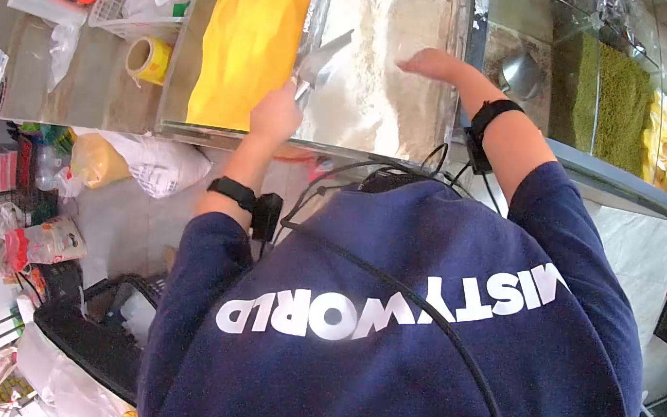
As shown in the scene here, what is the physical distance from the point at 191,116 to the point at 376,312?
647 mm

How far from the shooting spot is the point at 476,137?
1.099 feet

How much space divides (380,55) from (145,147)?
107.9 cm

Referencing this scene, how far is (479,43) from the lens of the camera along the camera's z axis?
429 millimetres

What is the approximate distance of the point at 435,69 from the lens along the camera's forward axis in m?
0.399

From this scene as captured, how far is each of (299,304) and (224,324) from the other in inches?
2.41

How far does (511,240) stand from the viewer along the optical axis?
0.206 m

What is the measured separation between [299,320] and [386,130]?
1.517ft

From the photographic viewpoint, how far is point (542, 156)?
10.13 inches

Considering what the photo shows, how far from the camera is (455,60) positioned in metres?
0.382

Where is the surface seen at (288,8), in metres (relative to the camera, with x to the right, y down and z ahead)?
(-0.103, -0.445, 0.553)

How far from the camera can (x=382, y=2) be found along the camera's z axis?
56.2 centimetres

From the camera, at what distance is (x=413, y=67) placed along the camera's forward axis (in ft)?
1.416

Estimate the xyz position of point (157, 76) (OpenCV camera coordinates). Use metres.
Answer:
(-0.422, -0.311, 0.570)

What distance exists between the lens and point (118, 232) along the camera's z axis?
5.043 ft

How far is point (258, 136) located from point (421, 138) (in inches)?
13.27

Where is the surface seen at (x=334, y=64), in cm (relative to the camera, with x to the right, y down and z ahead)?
(0.1, -33.7, 64.4)
